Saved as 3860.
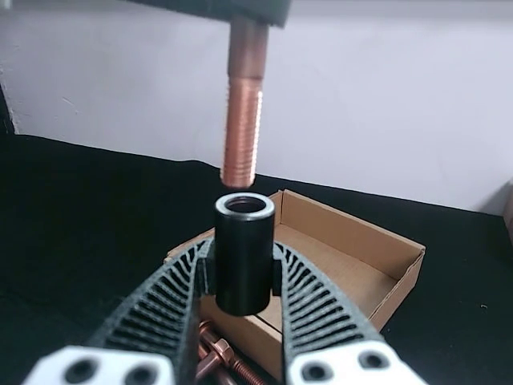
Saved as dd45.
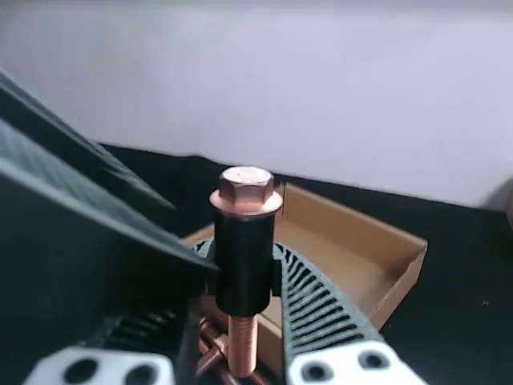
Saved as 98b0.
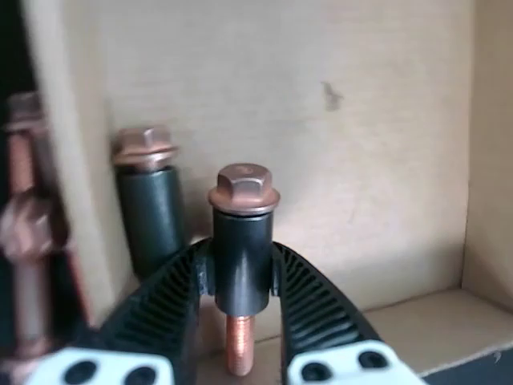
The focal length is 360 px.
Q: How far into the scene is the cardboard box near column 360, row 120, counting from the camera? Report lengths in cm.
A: 16.6 cm
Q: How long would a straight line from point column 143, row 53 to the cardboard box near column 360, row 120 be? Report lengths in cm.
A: 9.7 cm
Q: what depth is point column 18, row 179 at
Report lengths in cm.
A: 12.3 cm
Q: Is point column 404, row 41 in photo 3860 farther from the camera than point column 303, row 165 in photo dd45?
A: No
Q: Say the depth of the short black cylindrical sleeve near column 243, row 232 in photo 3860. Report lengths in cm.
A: 11.3 cm
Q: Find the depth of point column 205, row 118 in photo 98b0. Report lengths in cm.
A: 14.4 cm
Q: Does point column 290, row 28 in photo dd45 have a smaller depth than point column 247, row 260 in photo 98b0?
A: No
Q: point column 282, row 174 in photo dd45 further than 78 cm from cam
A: No
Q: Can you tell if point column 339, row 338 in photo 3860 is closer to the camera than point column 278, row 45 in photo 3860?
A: Yes
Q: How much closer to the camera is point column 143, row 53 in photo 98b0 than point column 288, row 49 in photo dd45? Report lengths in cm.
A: 30.5 cm
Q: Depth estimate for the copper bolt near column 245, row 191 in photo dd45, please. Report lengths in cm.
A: 10.9 cm
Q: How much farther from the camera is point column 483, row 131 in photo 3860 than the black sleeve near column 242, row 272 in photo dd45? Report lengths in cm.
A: 27.3 cm
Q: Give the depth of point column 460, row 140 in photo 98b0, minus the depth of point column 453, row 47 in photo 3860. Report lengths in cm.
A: -18.6 cm
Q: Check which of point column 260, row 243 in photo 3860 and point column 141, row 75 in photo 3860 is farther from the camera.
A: Point column 141, row 75 in photo 3860
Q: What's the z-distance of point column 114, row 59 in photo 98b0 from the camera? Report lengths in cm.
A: 13.1 cm
